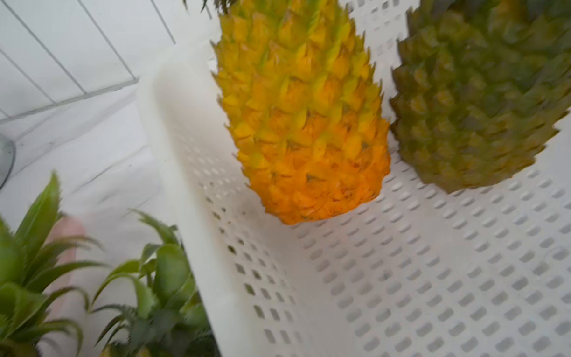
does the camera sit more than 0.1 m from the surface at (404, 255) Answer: yes
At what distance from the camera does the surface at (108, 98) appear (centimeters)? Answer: 43.1 cm or so.
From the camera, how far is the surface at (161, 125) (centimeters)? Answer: Roughly 19.4 cm.
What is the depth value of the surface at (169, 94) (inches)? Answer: Looks like 8.7 in.
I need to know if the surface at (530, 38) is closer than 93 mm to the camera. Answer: no
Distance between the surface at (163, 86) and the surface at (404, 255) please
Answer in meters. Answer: Around 0.197 m.
